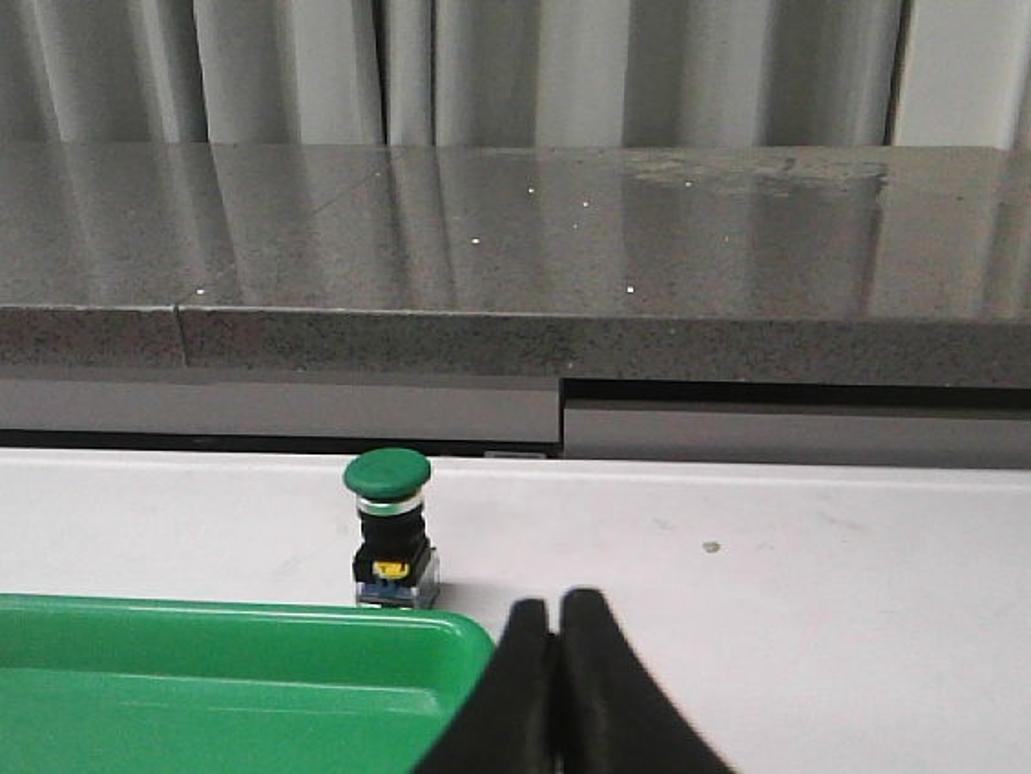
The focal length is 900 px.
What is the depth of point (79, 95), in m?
0.994
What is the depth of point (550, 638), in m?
0.099
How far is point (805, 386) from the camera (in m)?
0.537
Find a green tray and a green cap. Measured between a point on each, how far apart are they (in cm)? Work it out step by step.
Green tray: pixel (156, 738), depth ≈ 35.5 cm
Green cap: pixel (391, 473), depth ≈ 38.7 cm
Offset in the image plane ≈ 13.3 cm
Depth offset = 38.7 - 35.5 = 3.2 cm
Distance = √(offset in the image plane² + depth offset²) = √(13.3² + 3.2²) = 13.7 cm
